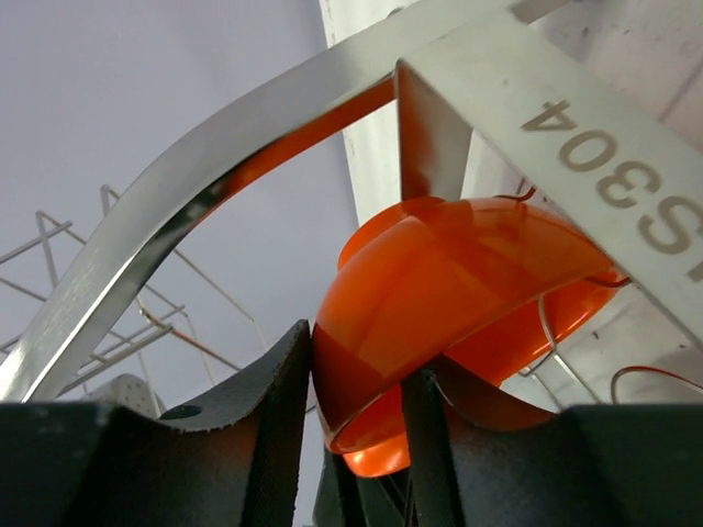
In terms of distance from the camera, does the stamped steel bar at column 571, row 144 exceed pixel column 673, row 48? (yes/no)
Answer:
No.
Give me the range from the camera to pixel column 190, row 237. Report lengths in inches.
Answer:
The depth is 18.8 inches.
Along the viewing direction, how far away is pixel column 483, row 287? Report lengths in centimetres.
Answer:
I'd estimate 10.3 centimetres.
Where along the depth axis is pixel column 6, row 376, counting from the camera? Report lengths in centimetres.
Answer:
Pixel column 6, row 376 sits about 13.2 centimetres away.
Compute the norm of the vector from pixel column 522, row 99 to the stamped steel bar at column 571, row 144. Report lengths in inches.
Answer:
approx 0.6 inches
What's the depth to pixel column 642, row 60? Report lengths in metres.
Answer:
I'd say 0.132 metres.
